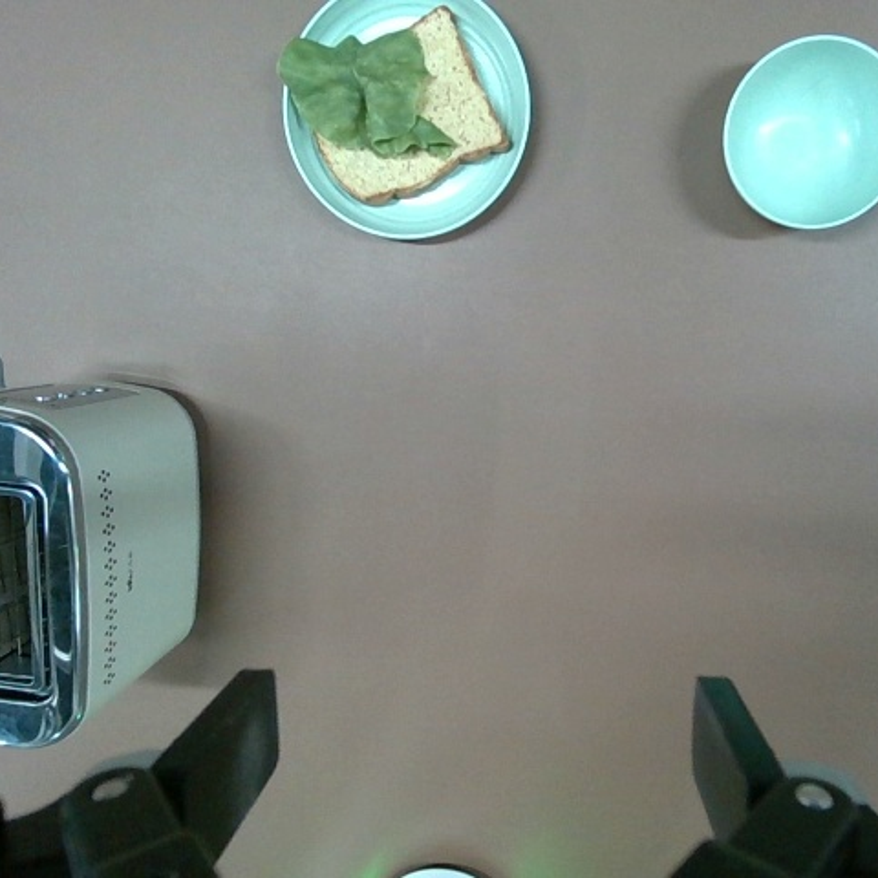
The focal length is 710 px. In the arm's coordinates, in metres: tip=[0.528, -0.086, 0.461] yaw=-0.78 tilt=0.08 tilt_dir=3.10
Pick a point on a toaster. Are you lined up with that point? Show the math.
Toaster: pixel (68, 480)
Spot straight below the gripper: (552, 440)
Offset right in the picture ≈ -0.317 m
Offset up in the picture ≈ 0.002 m
Picture right, in the arm's axes = (cos(yaw), sin(yaw)) = (cos(-0.78), sin(-0.78)) = (0.711, -0.703)
Picture up, in the arm's axes = (-sin(yaw), cos(yaw)) = (0.703, 0.711)
Move = offset right · picture right + offset up · picture up = -0.317 · (0.711, -0.703) + 0.002 · (0.703, 0.711) = (-0.224, 0.224) m
Goal = tip + move = (0.528, -0.086) + (-0.224, 0.224) = (0.304, 0.138) m
Length of the move = √((-0.224)² + 0.224²) = 0.317 m
Lined up (within 0.02 m)? 0.317 ≥ 0.02, so no
